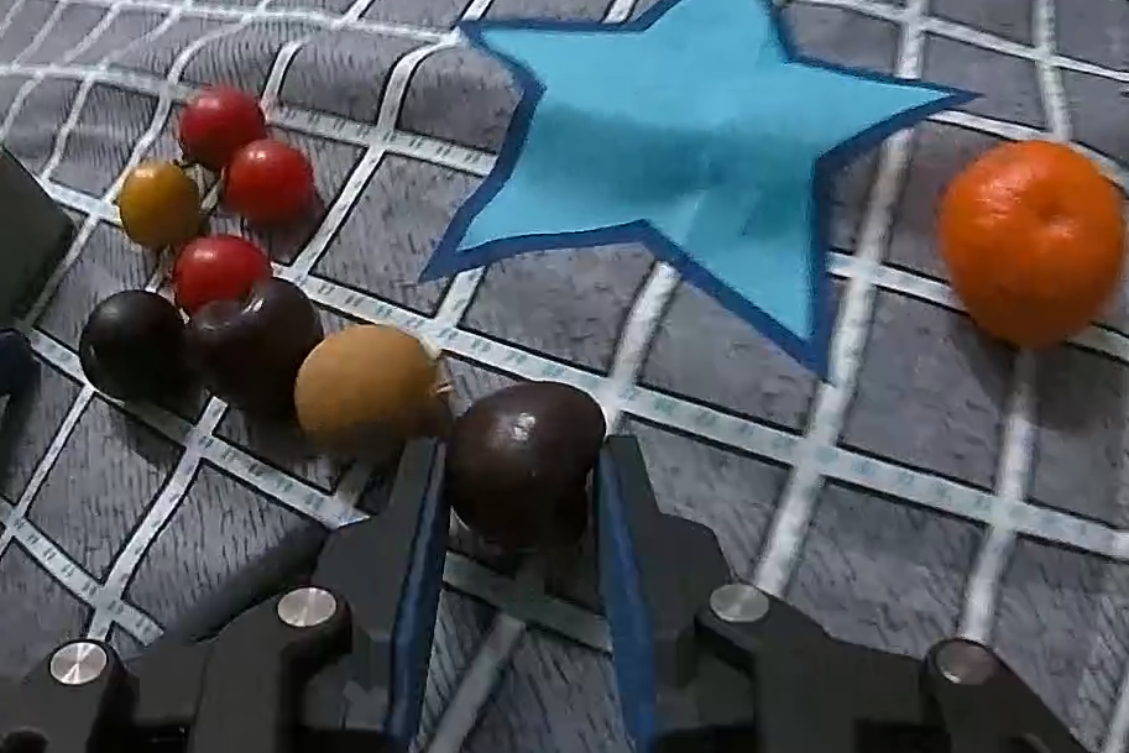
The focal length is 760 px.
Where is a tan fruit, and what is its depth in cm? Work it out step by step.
Location: (370, 390)
Opposite edges: (293, 394), (448, 394)
Size in the image = 448 - 293 = 155 px
Actual size: about 2.9 cm
Depth = focal length * actual size / size in the image = 760 * 2.9 / 155 = 14.2 cm
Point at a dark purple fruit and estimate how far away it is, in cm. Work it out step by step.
Location: (524, 461)
Opposite edges: (502, 548), (538, 382)
Size in the image = sqrt((538 - 502)^2 + (548 - 382)^2) = 170 px
Actual size: about 2.8 cm
Depth = focal length * actual size / size in the image = 760 * 2.8 / 170 = 12.5 cm
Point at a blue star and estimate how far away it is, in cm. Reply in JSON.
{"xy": [685, 158], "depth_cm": 16.1}
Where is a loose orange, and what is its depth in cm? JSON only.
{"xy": [1031, 239], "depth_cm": 11.1}
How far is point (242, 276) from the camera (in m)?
0.155
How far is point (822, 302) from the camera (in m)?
0.143
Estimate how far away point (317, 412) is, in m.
0.132
